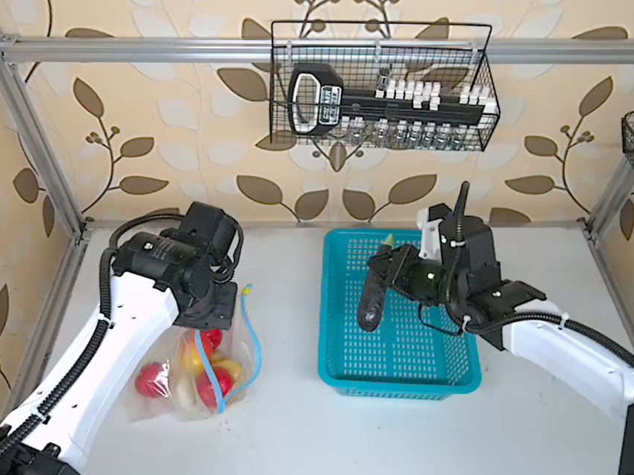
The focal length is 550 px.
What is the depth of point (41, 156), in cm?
111.3
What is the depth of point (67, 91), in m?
1.01
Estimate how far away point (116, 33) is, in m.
0.93
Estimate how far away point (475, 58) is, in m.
0.93
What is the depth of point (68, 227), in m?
1.24
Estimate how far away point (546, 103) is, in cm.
102.6
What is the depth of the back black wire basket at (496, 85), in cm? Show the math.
Edges: (493, 21), (498, 149)
True size ≈ 20.3 cm
Size in pixels = √((498 − 493)² + (149 − 21)²) = 128 px
Distance from the camera = focal length × true size ÷ size in pixels = 550 × 20.3 ÷ 128 = 87.2 cm
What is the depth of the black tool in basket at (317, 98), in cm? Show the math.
Edges: (317, 62), (317, 135)
True size ≈ 11.5 cm
Size in pixels = 135 − 62 = 73 px
Distance from the camera = focal length × true size ÷ size in pixels = 550 × 11.5 ÷ 73 = 86.6 cm
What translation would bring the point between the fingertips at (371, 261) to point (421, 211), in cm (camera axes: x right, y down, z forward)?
7.0, -7.3, -5.2
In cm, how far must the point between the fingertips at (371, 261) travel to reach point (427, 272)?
13.7
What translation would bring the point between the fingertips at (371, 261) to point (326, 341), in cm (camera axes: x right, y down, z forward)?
-7.0, 13.3, 3.2
